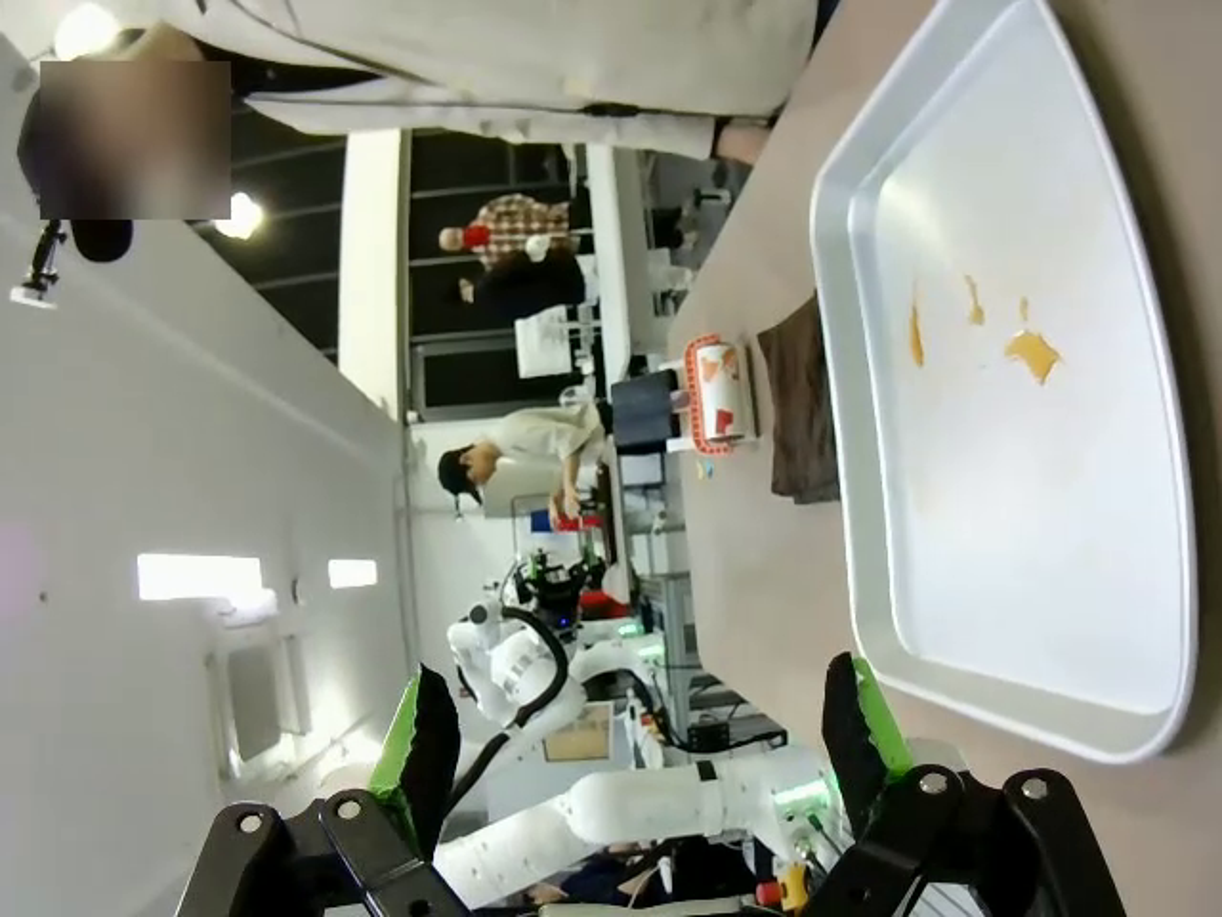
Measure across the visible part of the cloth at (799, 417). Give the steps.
Physical size: about 16.7 cm
Edge pixels: (790, 316), (807, 502)
Size in the image = sqrt((807 - 790)^2 + (502 - 316)^2) = 187 px
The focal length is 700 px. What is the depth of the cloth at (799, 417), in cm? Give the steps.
Depth = focal length * physical size / size in the image = 700 * 16.7 / 187 = 62.5 cm
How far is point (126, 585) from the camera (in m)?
2.050
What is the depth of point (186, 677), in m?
2.338
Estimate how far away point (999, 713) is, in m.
0.291
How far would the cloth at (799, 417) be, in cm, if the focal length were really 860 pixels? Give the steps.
Depth = focal length * physical size / size in the image = 860 * 16.7 / 187 = 76.8 cm
